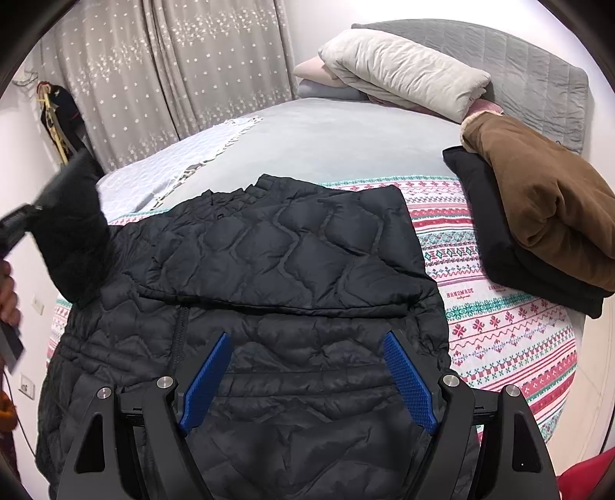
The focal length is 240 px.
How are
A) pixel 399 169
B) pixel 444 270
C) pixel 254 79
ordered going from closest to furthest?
pixel 444 270
pixel 399 169
pixel 254 79

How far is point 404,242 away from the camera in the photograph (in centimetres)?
26.9

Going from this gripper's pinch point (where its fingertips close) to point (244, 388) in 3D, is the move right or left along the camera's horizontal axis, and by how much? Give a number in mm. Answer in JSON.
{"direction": "left", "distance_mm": 59}

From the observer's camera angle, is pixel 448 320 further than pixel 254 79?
No

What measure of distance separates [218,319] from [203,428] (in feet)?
0.407

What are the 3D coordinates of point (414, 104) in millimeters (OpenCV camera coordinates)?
(528, -810, 884)

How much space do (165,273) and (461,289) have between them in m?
0.402

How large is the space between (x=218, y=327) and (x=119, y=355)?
0.464 feet

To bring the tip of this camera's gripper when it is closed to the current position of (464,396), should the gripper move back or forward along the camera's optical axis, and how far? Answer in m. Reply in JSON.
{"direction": "back", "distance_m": 0.070}

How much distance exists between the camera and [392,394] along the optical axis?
6.60 inches

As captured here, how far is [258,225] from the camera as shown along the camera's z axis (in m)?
0.310

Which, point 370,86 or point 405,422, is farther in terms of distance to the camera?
point 370,86

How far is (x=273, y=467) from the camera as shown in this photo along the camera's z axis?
12.5 cm

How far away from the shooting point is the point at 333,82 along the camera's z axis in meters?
1.098

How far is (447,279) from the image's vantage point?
0.872 ft

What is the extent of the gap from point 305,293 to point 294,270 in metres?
0.029

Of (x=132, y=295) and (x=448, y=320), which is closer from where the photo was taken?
(x=448, y=320)

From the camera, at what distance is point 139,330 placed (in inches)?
9.41

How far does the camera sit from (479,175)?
1.031 ft

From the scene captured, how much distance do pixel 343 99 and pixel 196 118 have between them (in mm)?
1419

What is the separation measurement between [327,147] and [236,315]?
546 mm

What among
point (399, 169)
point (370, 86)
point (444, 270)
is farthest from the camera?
point (370, 86)

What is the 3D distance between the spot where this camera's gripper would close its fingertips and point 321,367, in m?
0.086

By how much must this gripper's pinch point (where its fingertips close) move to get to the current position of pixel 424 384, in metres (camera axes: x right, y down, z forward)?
(0.041, 0.005, -0.059)

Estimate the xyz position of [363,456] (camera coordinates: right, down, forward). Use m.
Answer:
(0.040, 0.137, 0.129)

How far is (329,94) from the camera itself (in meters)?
1.205

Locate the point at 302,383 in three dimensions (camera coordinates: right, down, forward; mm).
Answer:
(-5, 99, 186)
